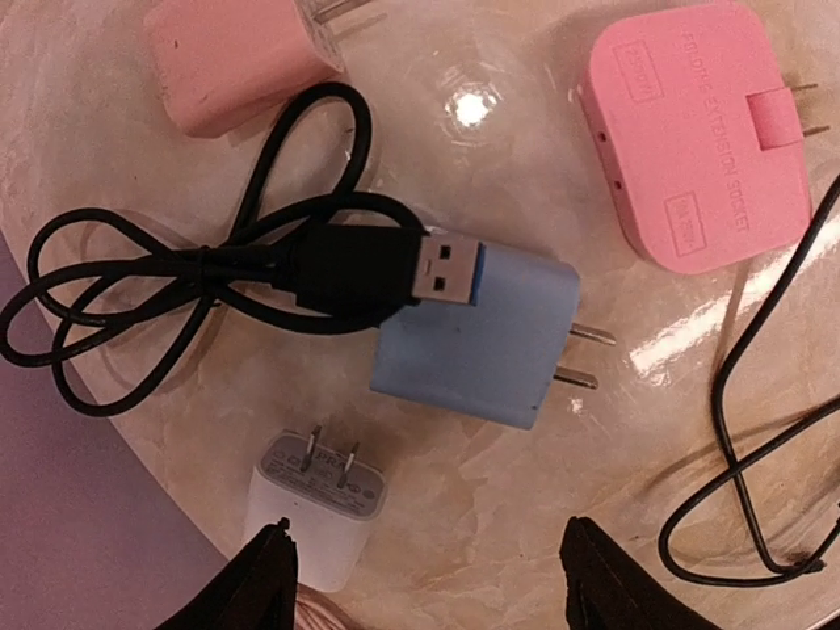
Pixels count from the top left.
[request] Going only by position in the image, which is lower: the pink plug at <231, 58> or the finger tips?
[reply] the finger tips
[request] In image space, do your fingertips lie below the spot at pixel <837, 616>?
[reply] no
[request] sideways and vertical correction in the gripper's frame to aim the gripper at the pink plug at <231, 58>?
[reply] 4.6 cm left, 10.1 cm up
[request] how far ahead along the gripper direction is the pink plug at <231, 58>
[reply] 4.8 cm
